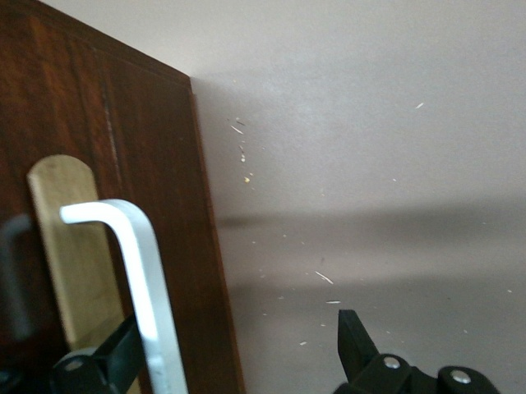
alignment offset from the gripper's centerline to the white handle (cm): left: 4.2 / up: 5.8
